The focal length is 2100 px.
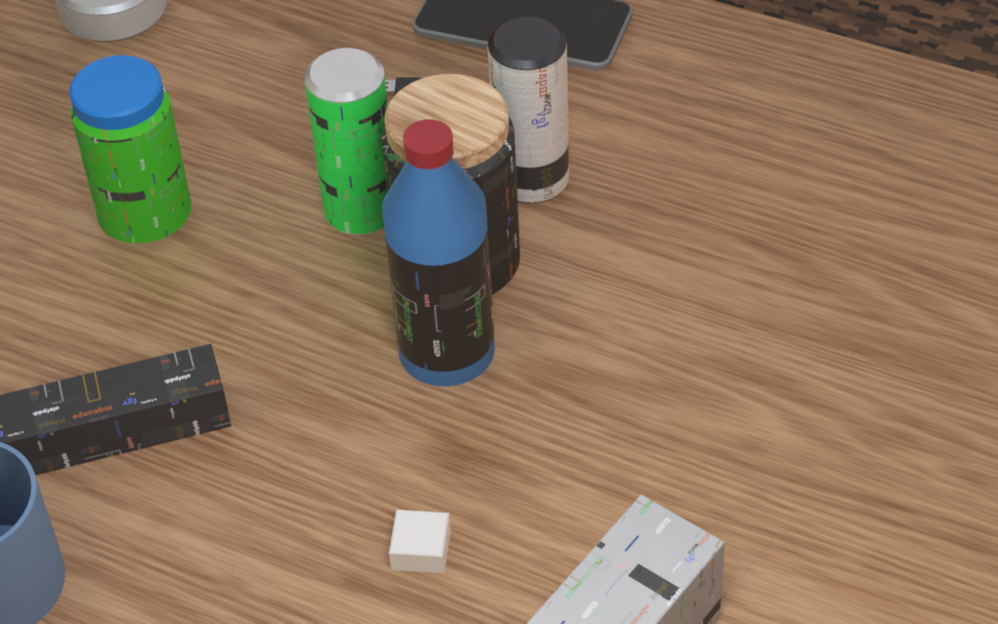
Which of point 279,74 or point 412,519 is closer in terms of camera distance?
point 412,519

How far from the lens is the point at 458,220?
1.280 meters

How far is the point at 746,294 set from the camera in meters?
1.426

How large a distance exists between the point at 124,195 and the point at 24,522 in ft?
0.988

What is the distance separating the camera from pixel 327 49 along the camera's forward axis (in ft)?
5.288

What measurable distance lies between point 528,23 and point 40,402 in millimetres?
410

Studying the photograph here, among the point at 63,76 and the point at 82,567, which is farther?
the point at 63,76

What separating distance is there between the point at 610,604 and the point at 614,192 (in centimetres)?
41.2

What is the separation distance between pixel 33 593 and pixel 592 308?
418mm

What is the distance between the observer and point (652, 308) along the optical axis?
1.421 metres

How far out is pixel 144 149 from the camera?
4.632 ft

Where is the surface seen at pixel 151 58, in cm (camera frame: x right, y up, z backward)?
(-26.7, 19.5, -161.3)

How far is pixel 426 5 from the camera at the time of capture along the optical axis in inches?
64.14

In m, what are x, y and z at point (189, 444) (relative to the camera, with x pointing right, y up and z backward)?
(-0.201, -0.086, -1.358)

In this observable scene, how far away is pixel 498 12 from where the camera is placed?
1620 mm

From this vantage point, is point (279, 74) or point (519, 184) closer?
point (519, 184)

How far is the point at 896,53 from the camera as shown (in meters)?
1.583
